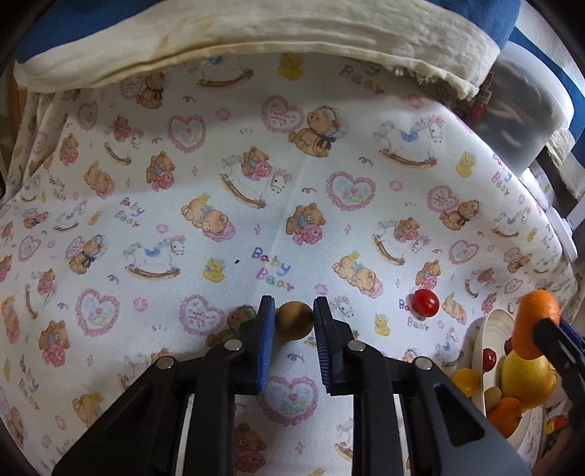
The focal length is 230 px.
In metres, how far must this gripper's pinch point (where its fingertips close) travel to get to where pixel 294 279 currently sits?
0.03

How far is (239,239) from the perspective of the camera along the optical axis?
16.9cm

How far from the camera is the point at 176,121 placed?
135 millimetres

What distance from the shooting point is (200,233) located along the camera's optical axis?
0.16 m

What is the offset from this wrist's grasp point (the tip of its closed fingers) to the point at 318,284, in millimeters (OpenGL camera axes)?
(21, 5, -36)

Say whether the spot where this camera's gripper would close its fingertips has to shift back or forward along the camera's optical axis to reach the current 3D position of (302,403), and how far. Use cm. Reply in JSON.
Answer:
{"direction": "back", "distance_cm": 2.3}

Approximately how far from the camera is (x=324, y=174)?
152mm

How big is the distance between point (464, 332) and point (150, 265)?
11.84 inches

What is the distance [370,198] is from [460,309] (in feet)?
0.57

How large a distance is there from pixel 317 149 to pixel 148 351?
0.540 ft

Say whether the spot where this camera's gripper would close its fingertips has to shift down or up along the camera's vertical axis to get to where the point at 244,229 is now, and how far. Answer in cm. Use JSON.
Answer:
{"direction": "up", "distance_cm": 4.7}

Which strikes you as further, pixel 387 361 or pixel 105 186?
pixel 105 186

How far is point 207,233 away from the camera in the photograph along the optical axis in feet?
0.54

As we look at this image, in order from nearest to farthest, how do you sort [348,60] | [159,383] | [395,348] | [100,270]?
[159,383], [348,60], [100,270], [395,348]

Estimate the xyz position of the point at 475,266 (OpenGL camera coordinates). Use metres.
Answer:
(0.194, -0.023, -0.178)

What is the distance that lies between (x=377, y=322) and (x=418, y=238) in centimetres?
8.1

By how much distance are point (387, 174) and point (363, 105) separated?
0.170ft

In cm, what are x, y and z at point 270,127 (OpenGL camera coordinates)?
(-1.4, 7.7, -13.4)

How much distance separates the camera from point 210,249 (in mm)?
157

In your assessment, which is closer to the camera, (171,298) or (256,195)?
(171,298)

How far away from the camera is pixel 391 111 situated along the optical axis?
0.355ft

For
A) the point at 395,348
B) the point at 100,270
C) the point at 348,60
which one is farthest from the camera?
the point at 395,348

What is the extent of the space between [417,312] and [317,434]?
134 millimetres

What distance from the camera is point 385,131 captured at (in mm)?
118

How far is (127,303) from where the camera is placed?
0.365ft

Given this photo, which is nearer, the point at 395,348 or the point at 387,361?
the point at 387,361

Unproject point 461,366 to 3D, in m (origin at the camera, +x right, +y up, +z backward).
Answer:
(0.167, -0.120, -0.148)
